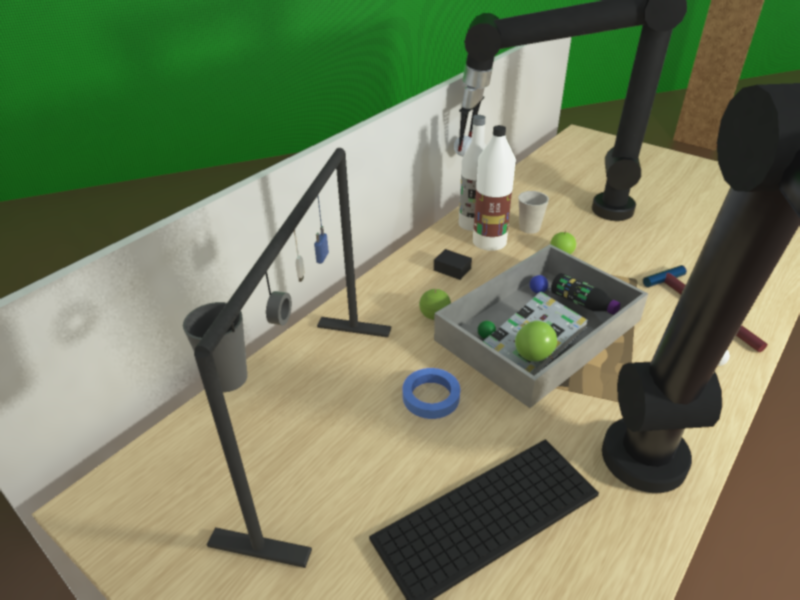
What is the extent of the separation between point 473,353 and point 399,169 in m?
0.57

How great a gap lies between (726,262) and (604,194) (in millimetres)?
1009

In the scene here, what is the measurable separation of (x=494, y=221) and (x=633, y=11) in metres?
0.56

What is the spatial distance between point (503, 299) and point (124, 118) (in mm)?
2431

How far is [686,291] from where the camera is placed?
32.22 inches

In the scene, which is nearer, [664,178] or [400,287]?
[400,287]

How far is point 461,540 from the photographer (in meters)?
0.95

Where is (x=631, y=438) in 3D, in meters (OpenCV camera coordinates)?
(0.382, 0.228, 1.023)

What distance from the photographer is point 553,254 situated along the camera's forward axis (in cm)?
146.7

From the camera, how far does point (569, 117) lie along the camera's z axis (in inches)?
149.01

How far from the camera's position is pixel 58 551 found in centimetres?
115.8

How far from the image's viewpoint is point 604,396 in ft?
3.91

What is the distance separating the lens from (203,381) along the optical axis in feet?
2.35

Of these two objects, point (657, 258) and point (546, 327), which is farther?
point (657, 258)

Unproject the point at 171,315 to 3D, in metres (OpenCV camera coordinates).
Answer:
(-0.427, 0.029, 1.160)

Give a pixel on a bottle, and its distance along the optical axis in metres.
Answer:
(583, 294), 1.344 metres

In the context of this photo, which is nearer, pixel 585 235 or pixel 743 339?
pixel 743 339

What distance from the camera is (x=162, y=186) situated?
3164mm
